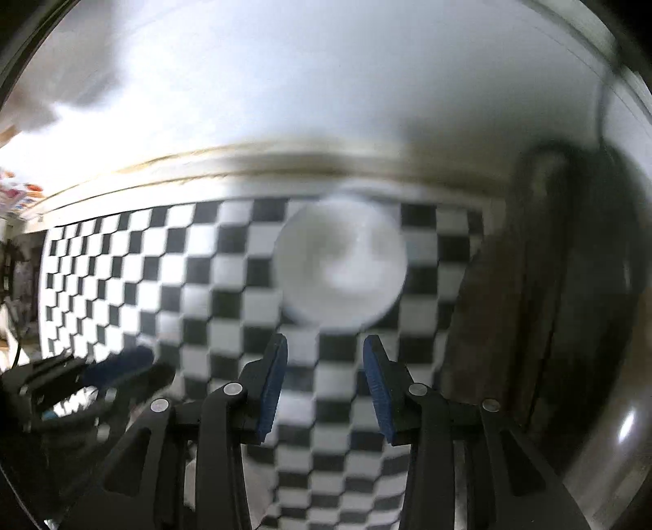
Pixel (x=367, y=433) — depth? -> 10.0in
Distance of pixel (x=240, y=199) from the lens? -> 11.3in
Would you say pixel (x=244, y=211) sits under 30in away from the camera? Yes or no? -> yes
